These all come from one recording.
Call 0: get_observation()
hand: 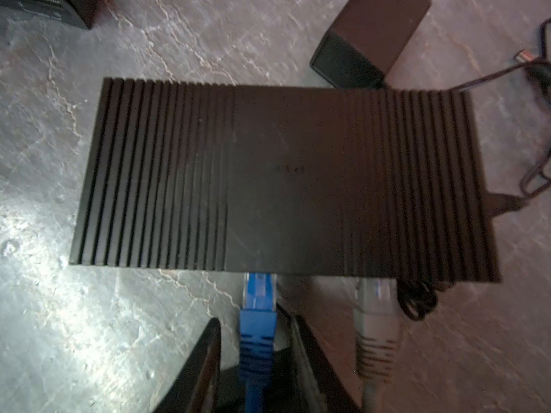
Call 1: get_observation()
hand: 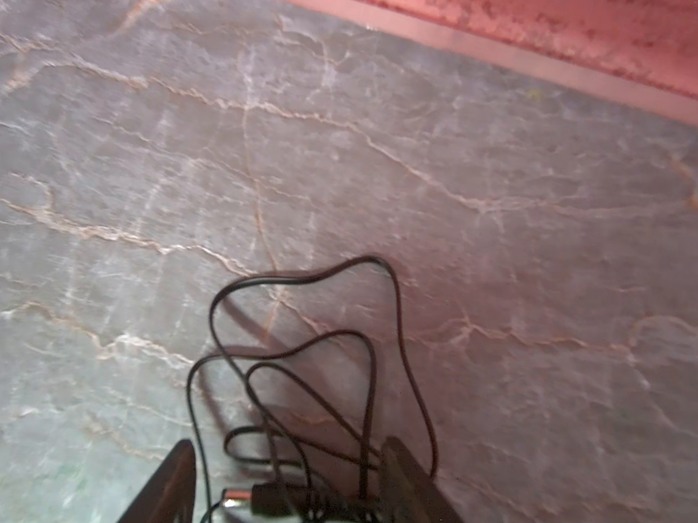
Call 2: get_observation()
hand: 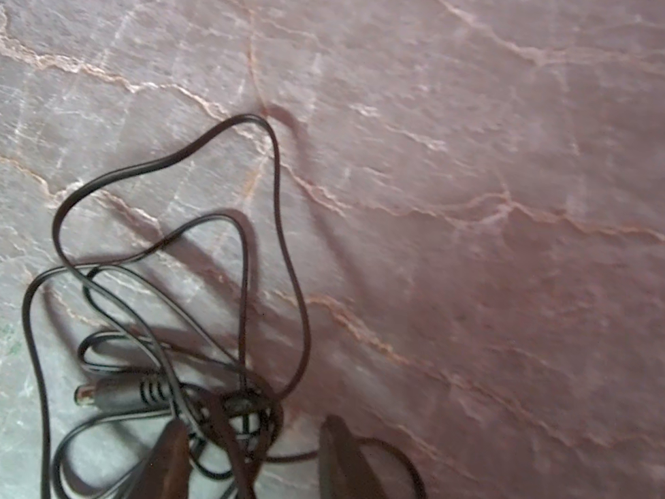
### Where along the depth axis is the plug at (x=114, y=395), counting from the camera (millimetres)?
Roughly 128mm

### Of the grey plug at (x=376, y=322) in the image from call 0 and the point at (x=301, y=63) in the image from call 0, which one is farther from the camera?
The point at (x=301, y=63) in the image from call 0

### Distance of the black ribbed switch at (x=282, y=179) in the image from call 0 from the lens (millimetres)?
Roughly 89mm

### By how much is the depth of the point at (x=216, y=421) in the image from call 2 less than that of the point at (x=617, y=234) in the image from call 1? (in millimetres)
28mm

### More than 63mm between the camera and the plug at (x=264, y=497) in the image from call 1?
Yes

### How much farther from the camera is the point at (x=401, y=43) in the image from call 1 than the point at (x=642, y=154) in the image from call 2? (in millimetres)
25mm

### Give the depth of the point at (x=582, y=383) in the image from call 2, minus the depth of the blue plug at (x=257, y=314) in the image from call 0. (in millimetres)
54mm

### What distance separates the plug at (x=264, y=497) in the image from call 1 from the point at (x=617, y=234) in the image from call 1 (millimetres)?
Roughly 156mm

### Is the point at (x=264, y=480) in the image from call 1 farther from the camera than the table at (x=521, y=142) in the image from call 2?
No

